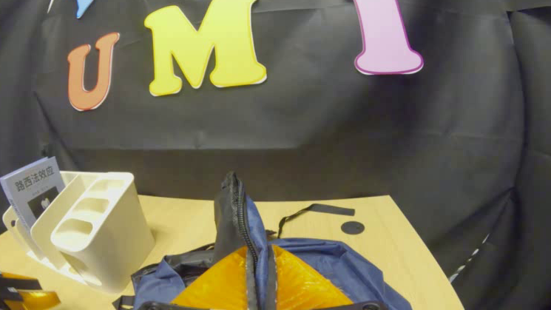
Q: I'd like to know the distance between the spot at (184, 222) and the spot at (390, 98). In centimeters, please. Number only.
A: 62.4
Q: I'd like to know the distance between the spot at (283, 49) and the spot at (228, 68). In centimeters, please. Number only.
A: 14.9
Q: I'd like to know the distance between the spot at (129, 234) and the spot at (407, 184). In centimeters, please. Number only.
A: 67.7
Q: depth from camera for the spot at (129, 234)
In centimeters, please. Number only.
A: 37.7
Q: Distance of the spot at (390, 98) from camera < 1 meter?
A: yes
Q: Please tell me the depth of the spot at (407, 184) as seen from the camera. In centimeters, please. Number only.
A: 59.1
